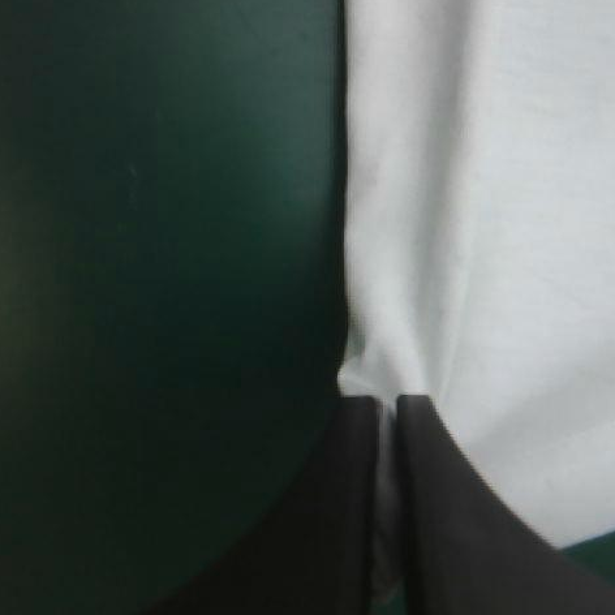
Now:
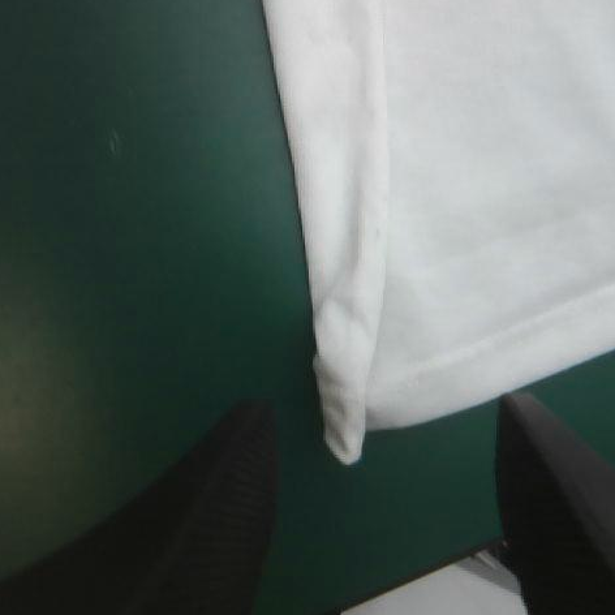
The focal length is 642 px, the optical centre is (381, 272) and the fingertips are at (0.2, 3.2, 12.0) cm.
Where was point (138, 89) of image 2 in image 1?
[168, 113]
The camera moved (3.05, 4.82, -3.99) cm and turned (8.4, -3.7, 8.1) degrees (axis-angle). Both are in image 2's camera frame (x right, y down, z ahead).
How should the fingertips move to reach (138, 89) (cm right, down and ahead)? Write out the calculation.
In image 1: (168, 113)
Lens distortion: small
With the camera's turn undone = (168, 113) rotated by (-8.4, 3.7, -8.1) degrees = (204, 239)
Parallax in y = 239 - 89 = 150 px
Pixels from centre = 239 - 272 = -33 px
Depth = (focal length × move down - pixels from centre × move ahead) / parallax = (642 × 4.82 - (-33) × (-3.99)) / 150 = (3094.44 - 131.67) / 150 = 2962.77 / 150 = 19.8 cm
Right of the camera = (x - centre x) × depth / focal length = (138 - 381) × 19.8 / 642 = -7.5 cm
Down from the camera = (y - centre y) × depth / focal length = (89 - 272) × 19.8 / 642 = -5.6 cm
Offset = (right, down, depth) - fingertips = (-7.5, -5.6, 19.8) - (0.2, 3.2, 12.0) = (-7.7, -8.8, 7.8) cm
Between the fingers? no
